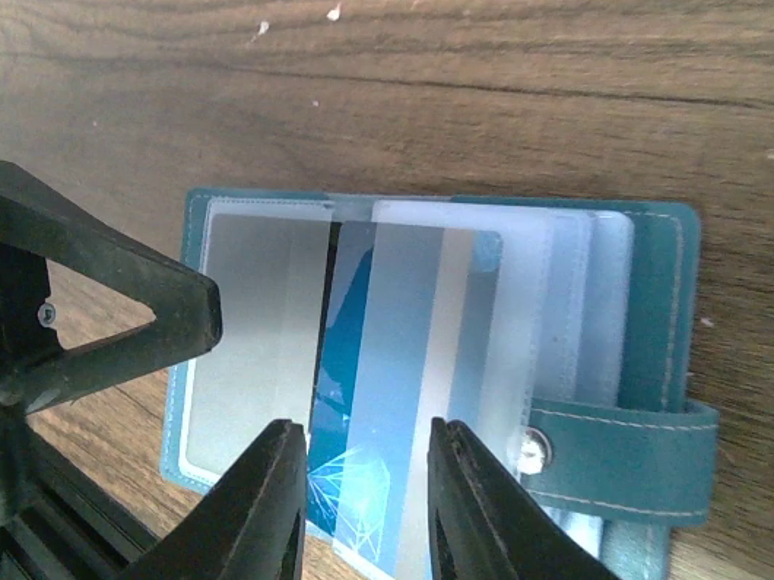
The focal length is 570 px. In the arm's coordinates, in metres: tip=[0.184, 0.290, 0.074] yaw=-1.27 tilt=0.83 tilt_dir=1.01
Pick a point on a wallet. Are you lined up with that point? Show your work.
Wallet: pixel (381, 314)
Spot straight below the gripper: (474, 425)
Error right in the image: about -0.028 m
Error up in the image: about 0.025 m
Image right, in the arm's axes = (cos(yaw), sin(yaw)) = (cos(-1.27), sin(-1.27)) = (0.296, -0.955)
Image up, in the arm's axes = (-sin(yaw), cos(yaw)) = (0.955, 0.296)
Move = error right * image right + error up * image up = -0.028 * (0.296, -0.955) + 0.025 * (0.955, 0.296) = (0.016, 0.034) m
Target = tip + move = (0.184, 0.290) + (0.016, 0.034) = (0.200, 0.324) m
Distance to move = sqrt(0.016^2 + 0.034^2) = 0.038 m
Lined up (within 0.02 m)? 0.038 >= 0.02, so no
